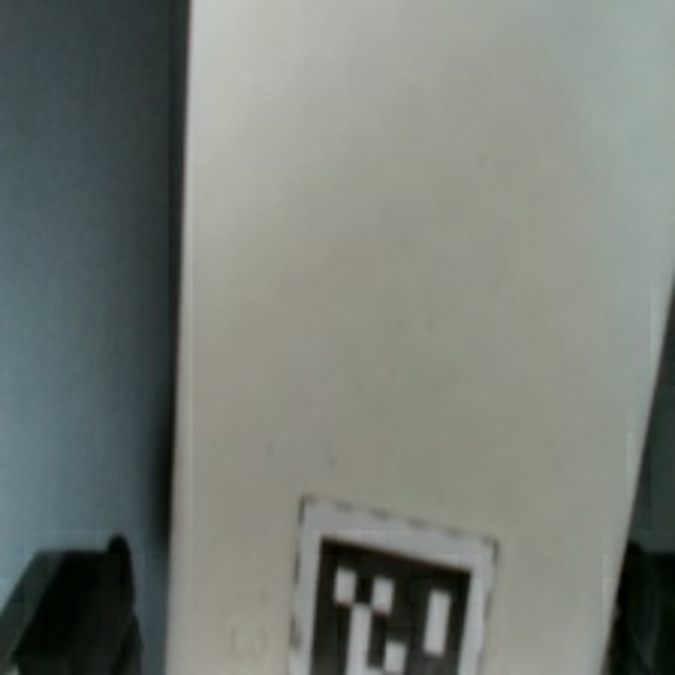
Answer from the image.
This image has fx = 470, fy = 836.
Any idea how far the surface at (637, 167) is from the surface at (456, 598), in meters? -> 0.037 meters
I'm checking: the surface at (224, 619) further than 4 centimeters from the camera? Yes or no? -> yes
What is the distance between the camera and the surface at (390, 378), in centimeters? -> 5.9 centimeters
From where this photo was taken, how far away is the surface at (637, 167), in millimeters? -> 55 millimeters
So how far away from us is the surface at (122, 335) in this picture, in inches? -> 3.5 inches
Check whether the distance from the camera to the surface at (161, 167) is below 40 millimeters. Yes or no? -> no
